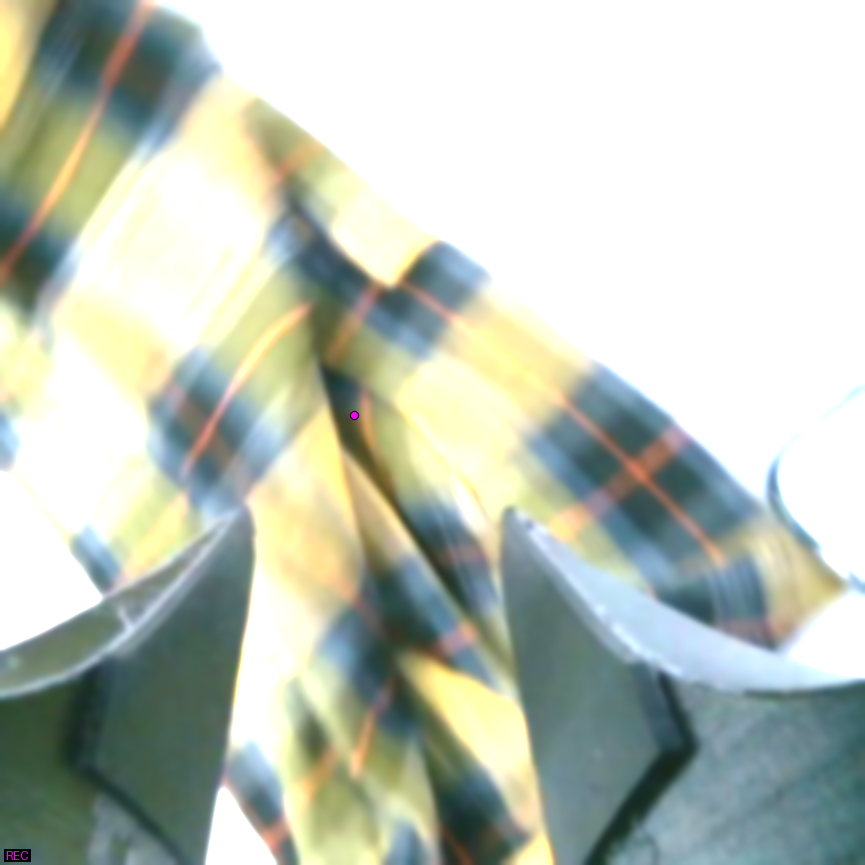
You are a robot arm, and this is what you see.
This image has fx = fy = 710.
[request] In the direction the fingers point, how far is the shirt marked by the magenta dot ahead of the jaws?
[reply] 12.5 cm.
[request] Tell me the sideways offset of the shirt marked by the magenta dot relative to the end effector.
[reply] Left: 1.0 cm.
